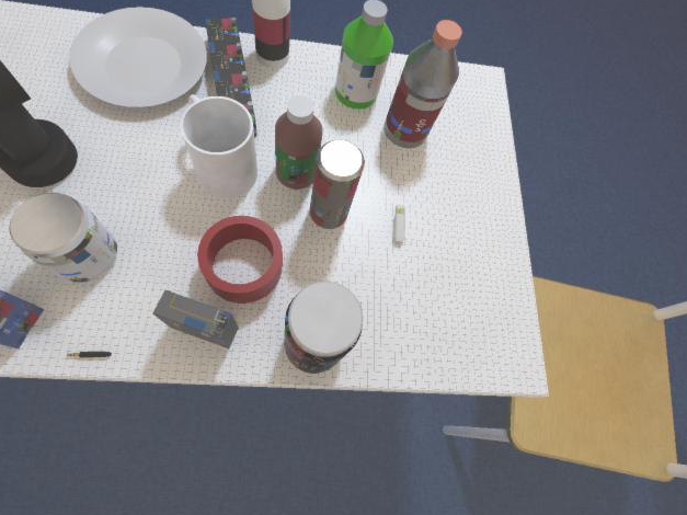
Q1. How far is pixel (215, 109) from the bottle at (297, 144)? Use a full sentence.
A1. From pixel (215, 109) to the bottle at (297, 144) it is 11.6 centimetres.

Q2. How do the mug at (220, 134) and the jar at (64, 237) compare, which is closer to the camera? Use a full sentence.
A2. Out of the mug at (220, 134) and the jar at (64, 237), closest to the camera is the jar.

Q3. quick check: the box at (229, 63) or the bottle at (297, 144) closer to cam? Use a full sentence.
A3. Comparing the box at (229, 63) and the bottle at (297, 144), the smaller distance from the camera belongs to the bottle.

